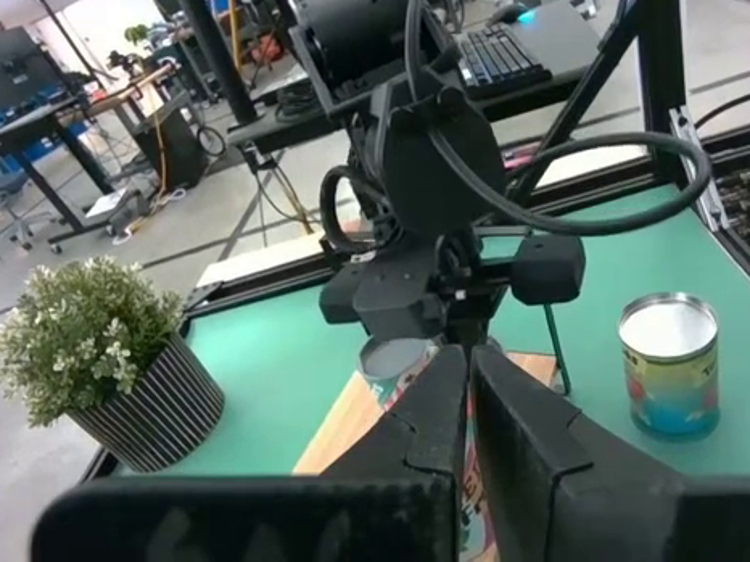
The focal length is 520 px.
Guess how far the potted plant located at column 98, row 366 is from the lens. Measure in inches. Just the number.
19.0
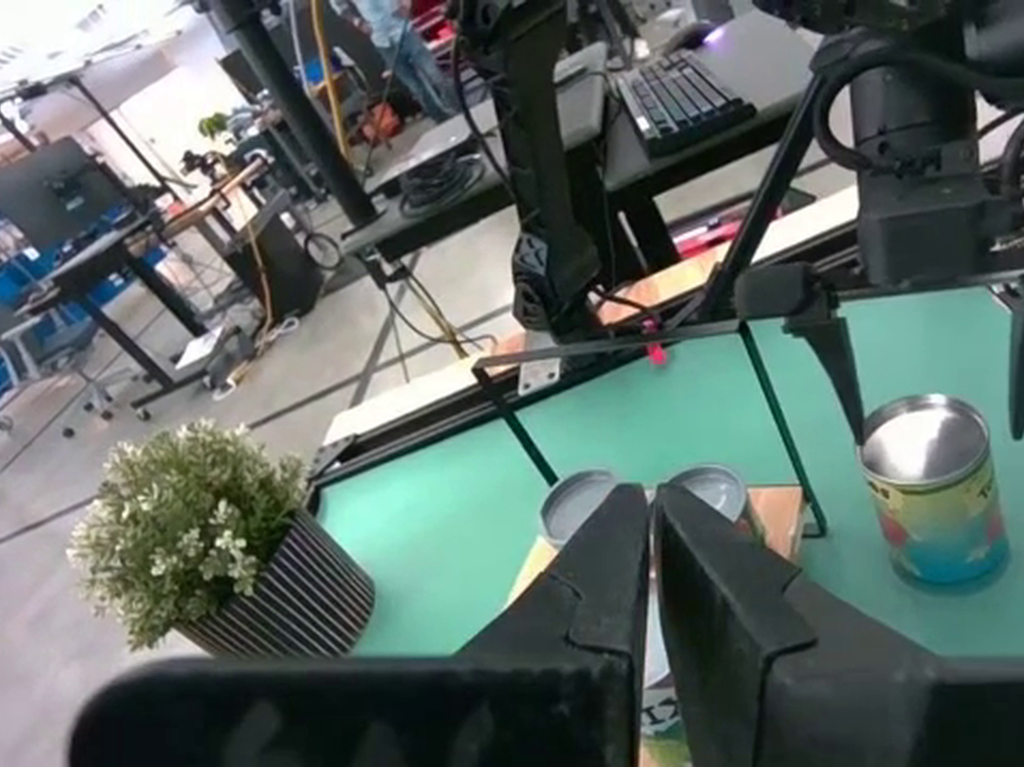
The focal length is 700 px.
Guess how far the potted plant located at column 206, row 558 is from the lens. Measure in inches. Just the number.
19.6
